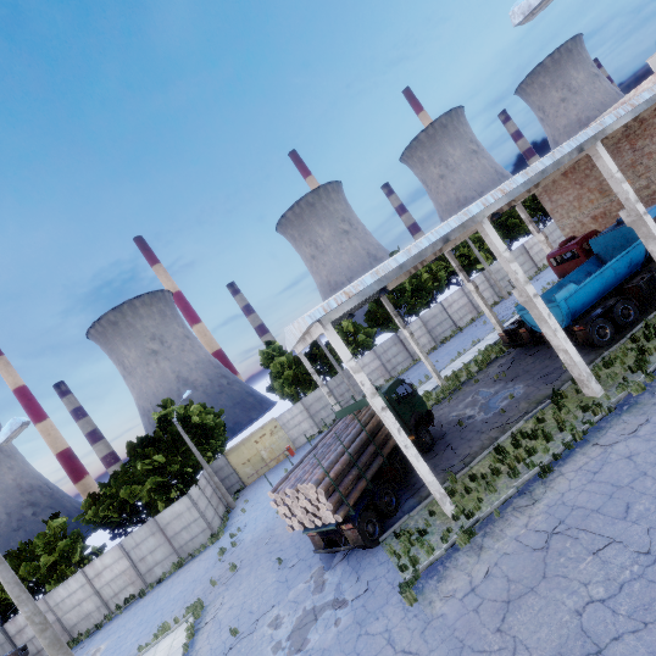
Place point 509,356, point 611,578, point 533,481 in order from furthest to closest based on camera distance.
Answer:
point 509,356 → point 533,481 → point 611,578

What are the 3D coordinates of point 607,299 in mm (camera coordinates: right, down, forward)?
(13134, -1303, 18185)

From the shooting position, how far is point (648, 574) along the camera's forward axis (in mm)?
7426

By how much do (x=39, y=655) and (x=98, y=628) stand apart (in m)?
4.71

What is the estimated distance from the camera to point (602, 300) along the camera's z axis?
1819cm

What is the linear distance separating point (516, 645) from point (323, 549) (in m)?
8.21

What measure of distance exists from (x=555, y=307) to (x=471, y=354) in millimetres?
13181

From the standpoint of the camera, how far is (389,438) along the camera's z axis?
55.7ft

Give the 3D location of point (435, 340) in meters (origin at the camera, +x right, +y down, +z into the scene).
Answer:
(11.51, 1.45, 41.29)

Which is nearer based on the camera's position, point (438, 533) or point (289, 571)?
point (438, 533)

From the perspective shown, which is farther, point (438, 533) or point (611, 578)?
point (438, 533)

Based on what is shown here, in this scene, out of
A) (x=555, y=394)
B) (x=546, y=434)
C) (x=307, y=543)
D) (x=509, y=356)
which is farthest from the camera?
(x=509, y=356)

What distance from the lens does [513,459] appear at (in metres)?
13.6

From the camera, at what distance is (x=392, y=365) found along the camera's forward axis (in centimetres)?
4028

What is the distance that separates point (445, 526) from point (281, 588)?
7.66 metres

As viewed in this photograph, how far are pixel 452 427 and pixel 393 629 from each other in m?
11.0

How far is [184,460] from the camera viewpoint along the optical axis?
112ft

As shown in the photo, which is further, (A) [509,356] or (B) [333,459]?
(A) [509,356]

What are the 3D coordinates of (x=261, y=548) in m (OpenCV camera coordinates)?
(-3.56, 11.91, 20.77)

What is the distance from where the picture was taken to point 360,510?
14185 millimetres

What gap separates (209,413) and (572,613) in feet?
161

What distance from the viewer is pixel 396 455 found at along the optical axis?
1673cm

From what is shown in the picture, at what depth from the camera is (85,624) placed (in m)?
26.1
